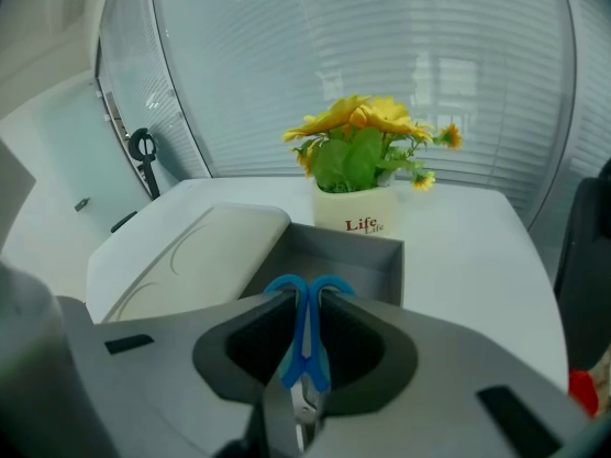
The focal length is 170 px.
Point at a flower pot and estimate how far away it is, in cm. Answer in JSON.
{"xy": [355, 216], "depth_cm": 18.8}
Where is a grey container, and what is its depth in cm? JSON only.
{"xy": [377, 264], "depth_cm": 16.7}
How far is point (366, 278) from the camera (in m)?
0.170
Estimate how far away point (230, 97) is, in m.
0.381
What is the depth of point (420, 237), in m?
0.197
